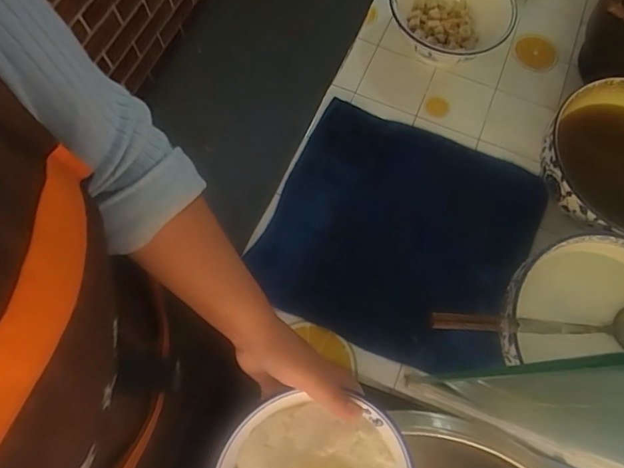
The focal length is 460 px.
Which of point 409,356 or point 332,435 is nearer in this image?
point 332,435

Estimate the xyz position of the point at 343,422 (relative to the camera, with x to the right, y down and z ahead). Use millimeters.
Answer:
(33, 182, 458)

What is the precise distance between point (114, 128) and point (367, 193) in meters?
0.365

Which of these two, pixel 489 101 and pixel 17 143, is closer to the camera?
pixel 17 143

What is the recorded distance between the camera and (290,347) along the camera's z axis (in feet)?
1.468

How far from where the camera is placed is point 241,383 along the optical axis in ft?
2.240

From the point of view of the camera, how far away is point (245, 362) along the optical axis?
0.467m

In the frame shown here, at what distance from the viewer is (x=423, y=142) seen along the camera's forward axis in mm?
664

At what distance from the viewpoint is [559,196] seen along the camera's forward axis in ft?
1.811

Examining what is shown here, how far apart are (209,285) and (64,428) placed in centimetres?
17.3

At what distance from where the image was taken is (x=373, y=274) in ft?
1.995

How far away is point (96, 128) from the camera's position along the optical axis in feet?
1.086

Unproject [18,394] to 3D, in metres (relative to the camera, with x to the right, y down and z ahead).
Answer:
(-0.136, 0.075, 0.235)

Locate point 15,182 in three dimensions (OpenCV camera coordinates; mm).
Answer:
(-136, -25, 226)

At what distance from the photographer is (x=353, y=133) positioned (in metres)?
0.669

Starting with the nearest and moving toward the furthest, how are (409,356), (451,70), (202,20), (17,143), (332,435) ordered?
(17,143) < (332,435) < (409,356) < (451,70) < (202,20)

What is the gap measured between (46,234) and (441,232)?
47.8 cm

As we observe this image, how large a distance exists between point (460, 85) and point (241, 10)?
49.99 inches

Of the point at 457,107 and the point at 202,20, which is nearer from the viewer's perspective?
the point at 457,107

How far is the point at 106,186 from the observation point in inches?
14.66

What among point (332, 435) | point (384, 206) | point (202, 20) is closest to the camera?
point (332, 435)

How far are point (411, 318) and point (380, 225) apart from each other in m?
0.130

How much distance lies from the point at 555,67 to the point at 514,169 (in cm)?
21.0
